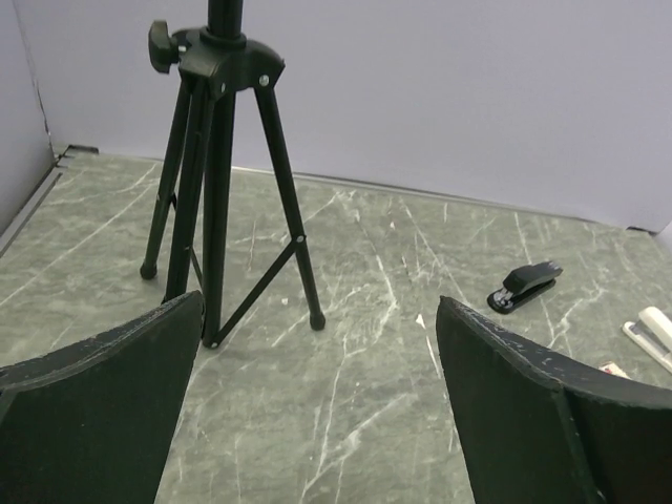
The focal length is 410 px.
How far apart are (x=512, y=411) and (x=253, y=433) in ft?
1.134

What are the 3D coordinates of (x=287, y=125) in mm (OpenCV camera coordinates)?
(-80, -219, 697)

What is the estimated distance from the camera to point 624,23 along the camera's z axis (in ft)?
1.987

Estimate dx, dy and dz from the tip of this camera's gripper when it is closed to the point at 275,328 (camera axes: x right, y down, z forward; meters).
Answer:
(-0.062, 0.067, 0.327)

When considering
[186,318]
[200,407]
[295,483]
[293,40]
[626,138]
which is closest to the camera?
[186,318]

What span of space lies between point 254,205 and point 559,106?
0.538 m

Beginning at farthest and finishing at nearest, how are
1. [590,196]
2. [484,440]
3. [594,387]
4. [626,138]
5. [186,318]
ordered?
[590,196], [626,138], [186,318], [484,440], [594,387]

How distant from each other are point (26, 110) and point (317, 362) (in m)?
0.533

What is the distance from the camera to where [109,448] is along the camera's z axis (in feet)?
0.291

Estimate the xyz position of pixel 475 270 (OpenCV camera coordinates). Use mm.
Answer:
(219, 25, 641)

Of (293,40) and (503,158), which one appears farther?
(503,158)

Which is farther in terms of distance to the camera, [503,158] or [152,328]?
[503,158]

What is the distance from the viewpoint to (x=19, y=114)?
1.810 ft

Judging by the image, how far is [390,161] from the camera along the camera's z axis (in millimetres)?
756

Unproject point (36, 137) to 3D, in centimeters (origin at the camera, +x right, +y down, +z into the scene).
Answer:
(-43.9, -17.3, 59.7)

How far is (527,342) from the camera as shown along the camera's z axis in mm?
100

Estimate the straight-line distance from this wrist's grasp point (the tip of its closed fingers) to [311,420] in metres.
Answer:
0.294

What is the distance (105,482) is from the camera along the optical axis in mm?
87

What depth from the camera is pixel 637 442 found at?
0.171ft

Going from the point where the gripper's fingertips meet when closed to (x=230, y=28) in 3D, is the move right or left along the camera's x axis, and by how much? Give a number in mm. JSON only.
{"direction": "left", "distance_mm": 53}

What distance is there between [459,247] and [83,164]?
1.978 ft

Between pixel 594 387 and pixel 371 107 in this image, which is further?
pixel 371 107

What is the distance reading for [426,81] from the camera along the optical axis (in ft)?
2.150

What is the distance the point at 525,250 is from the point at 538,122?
225 mm

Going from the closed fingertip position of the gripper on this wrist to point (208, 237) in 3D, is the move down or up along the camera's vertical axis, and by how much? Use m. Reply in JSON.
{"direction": "up", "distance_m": 0.031}

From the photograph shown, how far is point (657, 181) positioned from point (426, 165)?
471 mm

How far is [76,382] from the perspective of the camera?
7.7 cm
